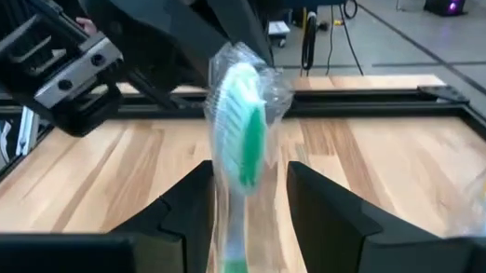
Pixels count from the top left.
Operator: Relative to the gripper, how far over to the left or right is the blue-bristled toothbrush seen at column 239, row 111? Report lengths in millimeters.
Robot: left: 6 millimetres
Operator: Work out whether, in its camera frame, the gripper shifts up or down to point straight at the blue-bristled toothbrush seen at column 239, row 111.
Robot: up
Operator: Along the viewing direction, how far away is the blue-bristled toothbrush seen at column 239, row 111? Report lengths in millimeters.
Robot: 74 millimetres
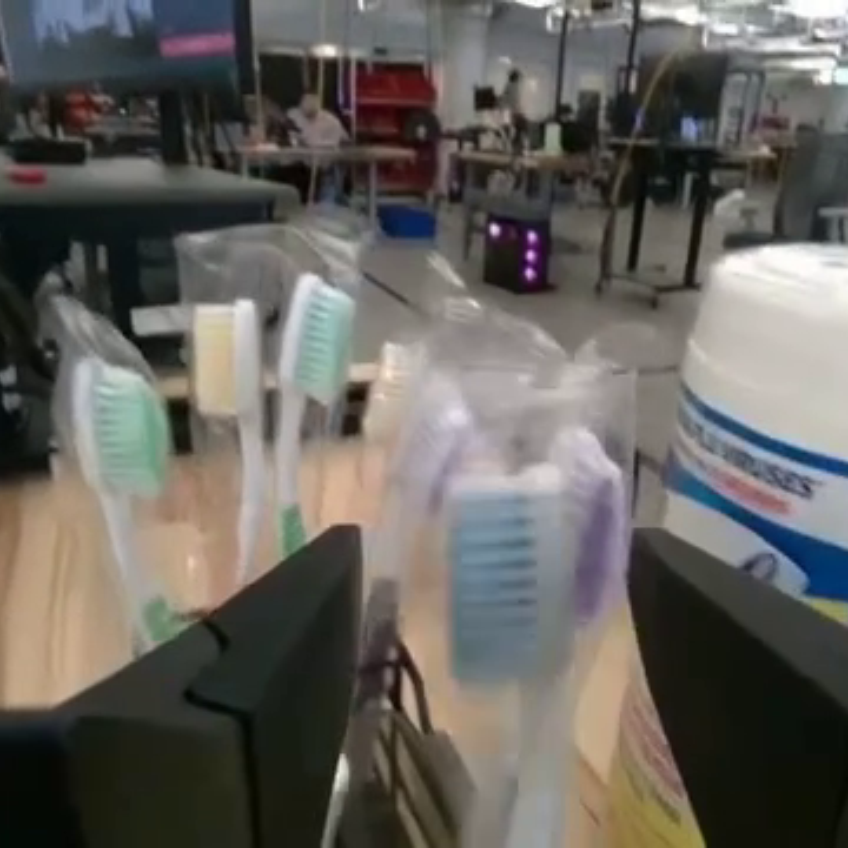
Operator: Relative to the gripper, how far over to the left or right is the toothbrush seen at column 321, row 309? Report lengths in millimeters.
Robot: left: 37 millimetres
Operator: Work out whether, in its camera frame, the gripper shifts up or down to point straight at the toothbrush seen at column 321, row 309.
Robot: up
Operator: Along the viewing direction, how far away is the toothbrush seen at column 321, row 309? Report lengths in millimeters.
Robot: 193 millimetres
